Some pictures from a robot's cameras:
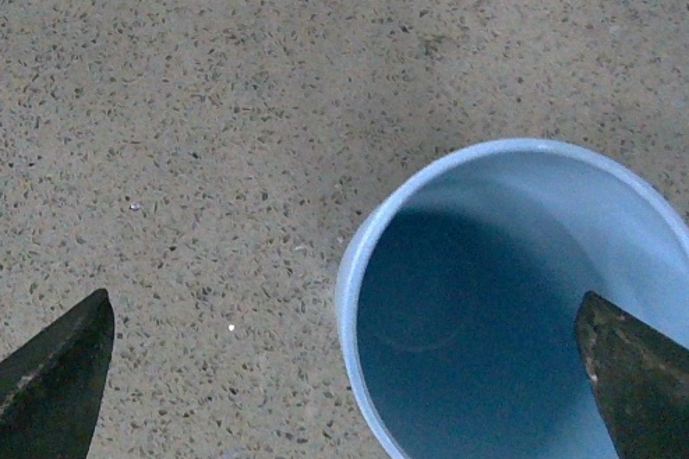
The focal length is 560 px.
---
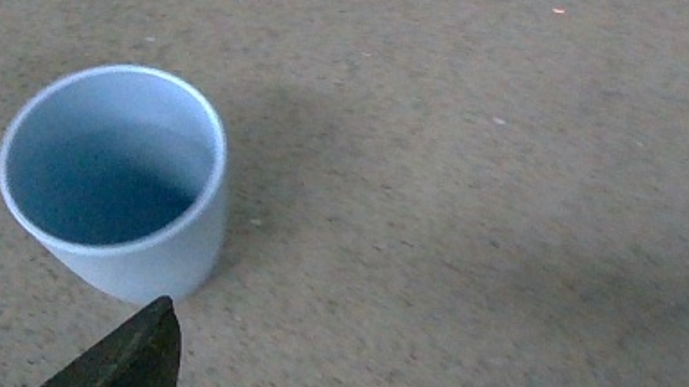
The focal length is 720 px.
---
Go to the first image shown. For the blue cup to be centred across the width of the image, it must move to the left.
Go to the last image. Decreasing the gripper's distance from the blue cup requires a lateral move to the left.
